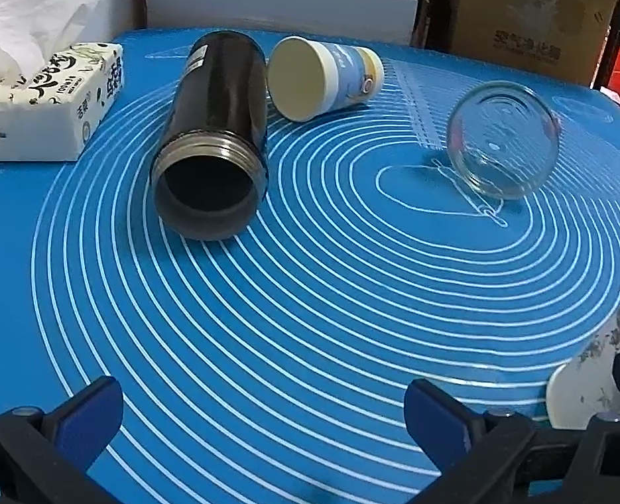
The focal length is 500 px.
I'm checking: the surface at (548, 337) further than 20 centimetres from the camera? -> Yes
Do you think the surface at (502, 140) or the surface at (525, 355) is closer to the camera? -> The surface at (525, 355)
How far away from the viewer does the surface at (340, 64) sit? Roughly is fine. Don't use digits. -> Thirty-eight centimetres
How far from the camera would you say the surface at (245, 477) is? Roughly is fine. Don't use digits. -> Eighteen centimetres
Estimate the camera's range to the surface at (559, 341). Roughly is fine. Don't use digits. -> Twenty-five centimetres
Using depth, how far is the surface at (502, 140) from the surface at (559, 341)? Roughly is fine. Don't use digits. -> Seventeen centimetres
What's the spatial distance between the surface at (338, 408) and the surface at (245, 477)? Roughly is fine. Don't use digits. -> Five centimetres
